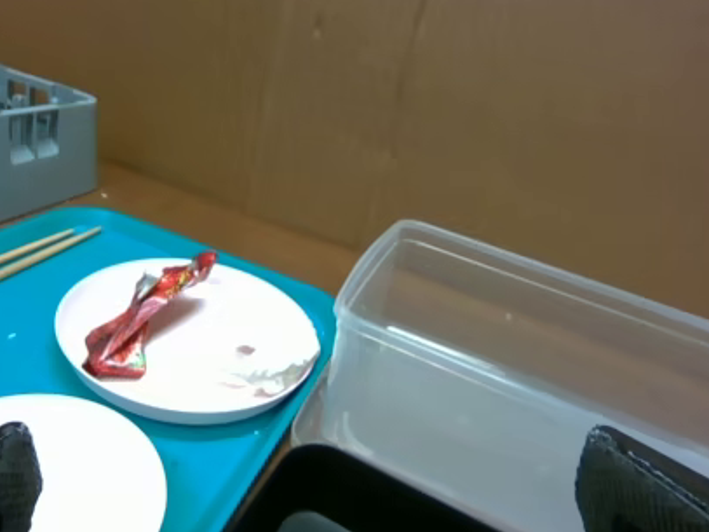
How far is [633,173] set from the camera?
0.542m

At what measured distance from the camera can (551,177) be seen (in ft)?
1.852

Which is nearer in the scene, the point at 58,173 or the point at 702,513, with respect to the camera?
the point at 702,513

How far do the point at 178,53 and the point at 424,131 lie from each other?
30.1 centimetres

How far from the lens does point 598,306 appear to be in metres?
0.450

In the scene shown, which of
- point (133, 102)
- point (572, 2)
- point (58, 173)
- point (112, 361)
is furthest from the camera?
point (133, 102)

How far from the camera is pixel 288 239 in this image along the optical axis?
63.7cm

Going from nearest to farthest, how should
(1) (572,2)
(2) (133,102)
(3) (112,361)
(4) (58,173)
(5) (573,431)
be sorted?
(5) (573,431)
(3) (112,361)
(1) (572,2)
(4) (58,173)
(2) (133,102)

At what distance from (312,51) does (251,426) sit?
1.316 ft

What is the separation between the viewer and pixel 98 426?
271mm

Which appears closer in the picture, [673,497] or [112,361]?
[673,497]

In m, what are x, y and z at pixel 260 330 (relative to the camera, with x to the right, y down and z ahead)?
(-0.075, 0.050, 0.442)

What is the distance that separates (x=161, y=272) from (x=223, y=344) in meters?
0.092

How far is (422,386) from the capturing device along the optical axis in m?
0.314

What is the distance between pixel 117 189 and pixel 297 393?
0.397 meters

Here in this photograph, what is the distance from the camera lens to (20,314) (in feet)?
1.279

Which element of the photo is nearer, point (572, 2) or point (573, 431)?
point (573, 431)

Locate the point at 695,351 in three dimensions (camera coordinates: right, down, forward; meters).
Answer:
(0.249, 0.062, 0.438)

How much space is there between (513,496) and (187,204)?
47.9cm

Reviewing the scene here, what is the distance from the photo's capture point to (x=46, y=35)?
0.688 metres

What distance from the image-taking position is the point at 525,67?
0.535 metres

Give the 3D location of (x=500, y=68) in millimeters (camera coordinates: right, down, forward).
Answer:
(137, -187, 541)

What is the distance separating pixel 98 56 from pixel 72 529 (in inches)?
23.67
